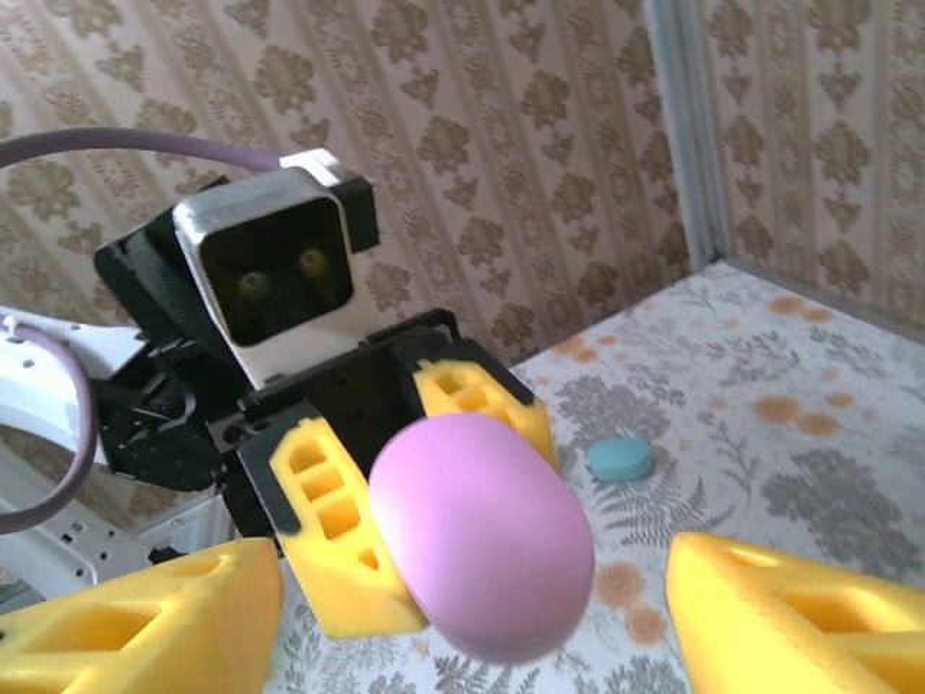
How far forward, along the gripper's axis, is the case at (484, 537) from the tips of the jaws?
1.9 cm.
